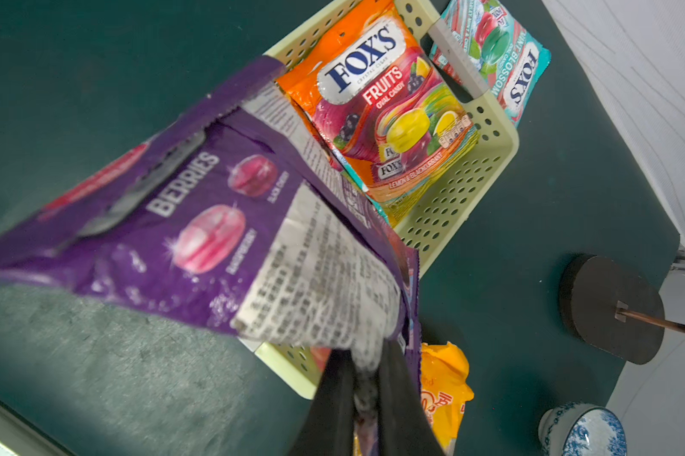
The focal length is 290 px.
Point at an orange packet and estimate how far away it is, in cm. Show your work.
Position in the image: (375, 97)
Endpoints: (329, 29), (442, 173)
Apparent size = sqrt((442 - 329)^2 + (173 - 29)^2) = 183 px
Real size: about 17.2 cm
Depth = focal length * real size / apparent size = 290 * 17.2 / 183 = 27.3 cm
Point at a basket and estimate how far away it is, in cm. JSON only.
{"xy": [443, 209], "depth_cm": 31.2}
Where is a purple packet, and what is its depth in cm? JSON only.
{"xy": [218, 232], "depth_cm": 5.8}
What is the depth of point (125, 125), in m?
0.261
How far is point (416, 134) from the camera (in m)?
0.293
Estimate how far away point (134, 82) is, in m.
0.265
